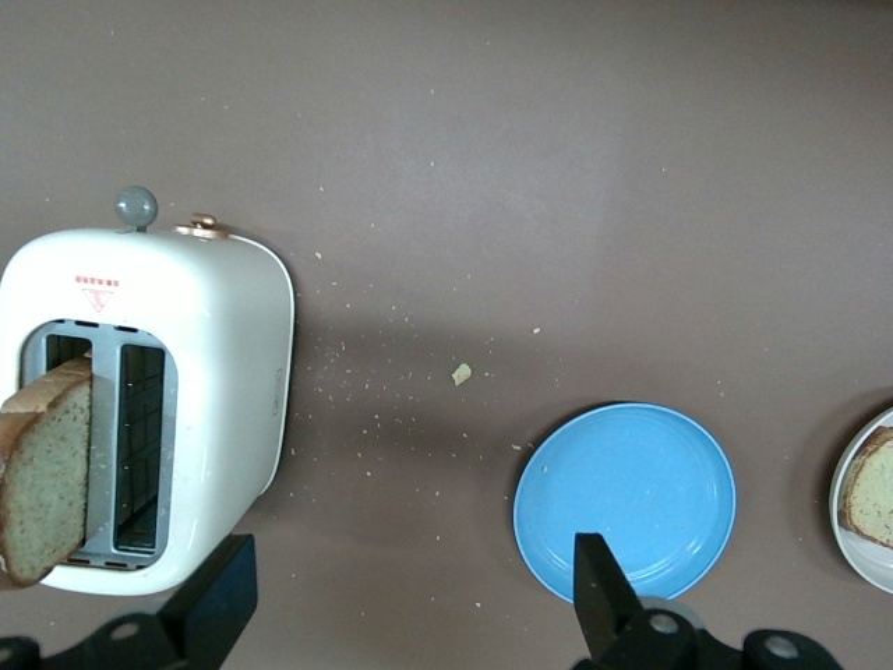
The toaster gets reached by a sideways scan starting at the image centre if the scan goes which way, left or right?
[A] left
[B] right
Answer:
A
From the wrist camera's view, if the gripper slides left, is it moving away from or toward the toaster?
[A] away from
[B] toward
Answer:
B
